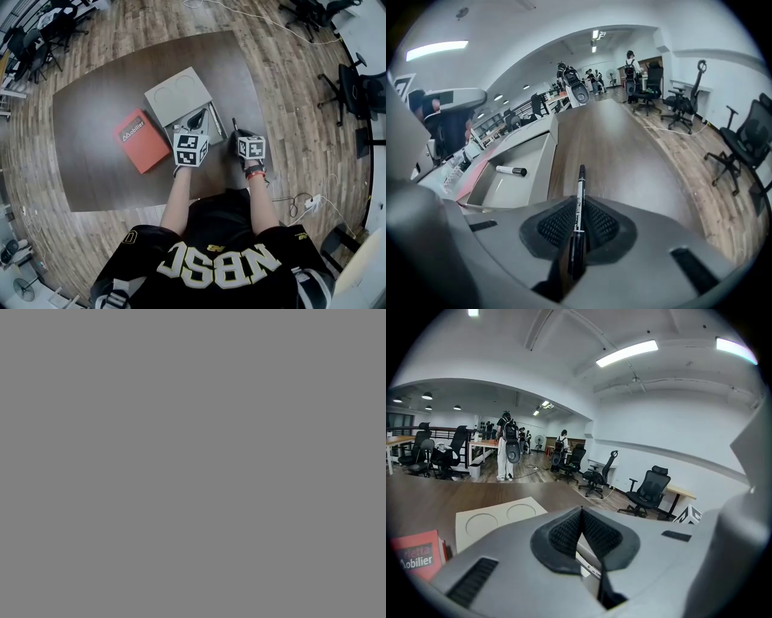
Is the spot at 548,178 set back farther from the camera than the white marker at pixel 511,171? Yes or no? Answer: No
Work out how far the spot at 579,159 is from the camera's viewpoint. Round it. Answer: 18 cm
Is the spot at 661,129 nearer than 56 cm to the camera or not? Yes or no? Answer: No
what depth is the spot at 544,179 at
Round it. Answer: 14 cm
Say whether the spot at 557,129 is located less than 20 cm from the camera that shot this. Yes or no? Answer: No
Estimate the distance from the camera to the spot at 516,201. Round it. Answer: 14 cm
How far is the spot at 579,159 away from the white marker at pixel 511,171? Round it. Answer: 16 cm
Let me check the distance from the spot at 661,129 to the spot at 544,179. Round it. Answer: 182 cm
